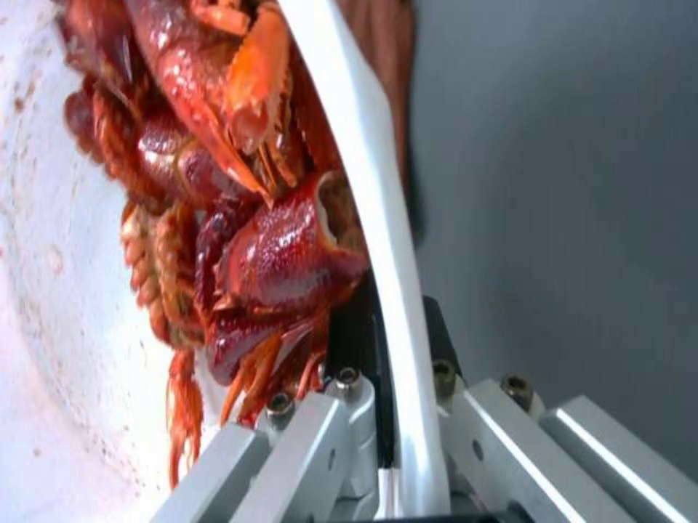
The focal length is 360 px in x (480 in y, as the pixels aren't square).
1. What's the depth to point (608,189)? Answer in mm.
205 mm
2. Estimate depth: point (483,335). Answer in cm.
31.1 cm
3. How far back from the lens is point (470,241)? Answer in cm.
29.4 cm
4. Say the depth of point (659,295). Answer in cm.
19.9 cm
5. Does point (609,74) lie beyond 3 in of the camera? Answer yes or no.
Yes
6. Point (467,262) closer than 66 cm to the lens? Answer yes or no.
Yes
